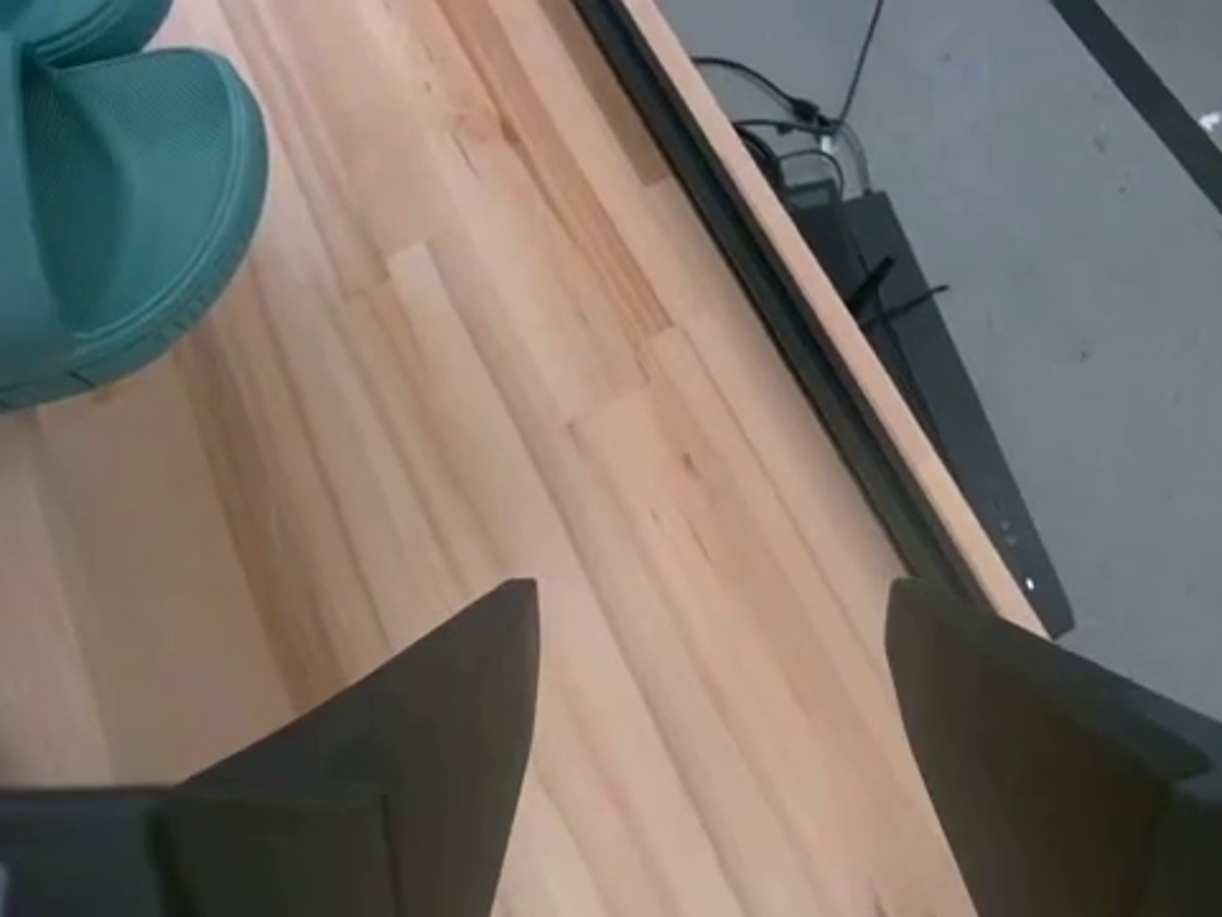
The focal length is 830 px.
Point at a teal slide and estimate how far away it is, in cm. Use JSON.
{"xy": [52, 189], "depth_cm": 23.3}
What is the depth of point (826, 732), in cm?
35.8
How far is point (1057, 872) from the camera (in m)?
0.072
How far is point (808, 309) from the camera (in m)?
0.396
